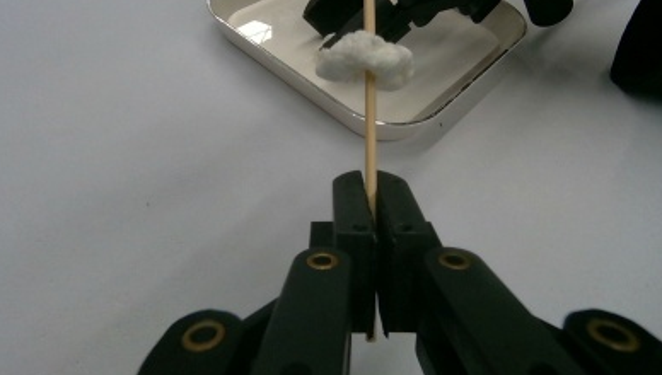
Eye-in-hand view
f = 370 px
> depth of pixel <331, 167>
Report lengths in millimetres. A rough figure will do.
169 millimetres
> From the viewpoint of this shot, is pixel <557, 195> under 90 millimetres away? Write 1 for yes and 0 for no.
0
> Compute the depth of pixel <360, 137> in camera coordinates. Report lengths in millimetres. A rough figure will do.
181 millimetres
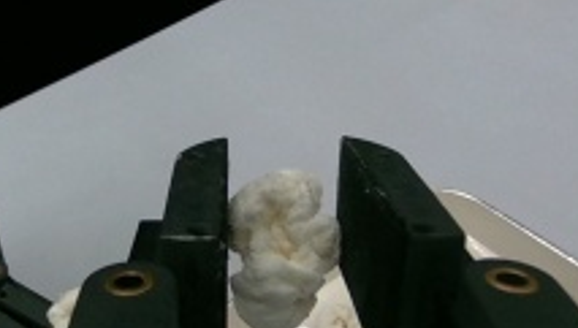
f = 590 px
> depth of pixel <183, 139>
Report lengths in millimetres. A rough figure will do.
390 millimetres
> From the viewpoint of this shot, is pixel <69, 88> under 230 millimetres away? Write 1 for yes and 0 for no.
0
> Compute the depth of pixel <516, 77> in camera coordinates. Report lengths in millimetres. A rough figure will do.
356 millimetres
